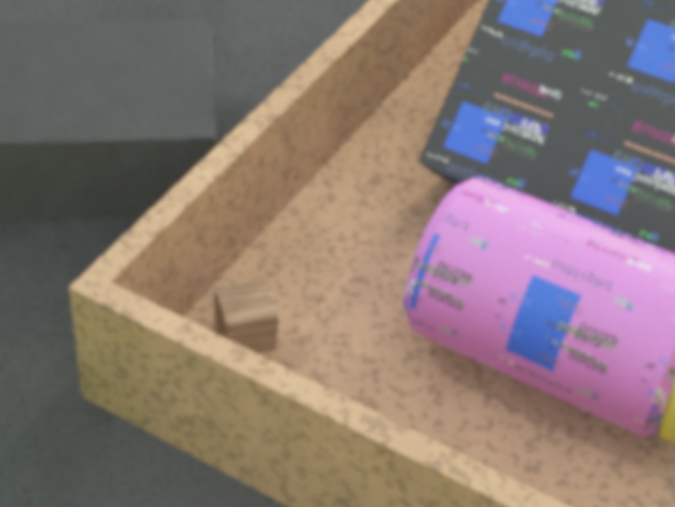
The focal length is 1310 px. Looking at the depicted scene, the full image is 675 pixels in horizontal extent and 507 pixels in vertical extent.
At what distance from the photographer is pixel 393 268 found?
702mm

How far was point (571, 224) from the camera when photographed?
2.008 feet

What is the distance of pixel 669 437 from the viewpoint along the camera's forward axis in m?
0.599

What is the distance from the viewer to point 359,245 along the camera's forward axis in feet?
2.340

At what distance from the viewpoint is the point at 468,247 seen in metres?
0.607

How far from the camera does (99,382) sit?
0.615 metres

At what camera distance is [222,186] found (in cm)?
64.8
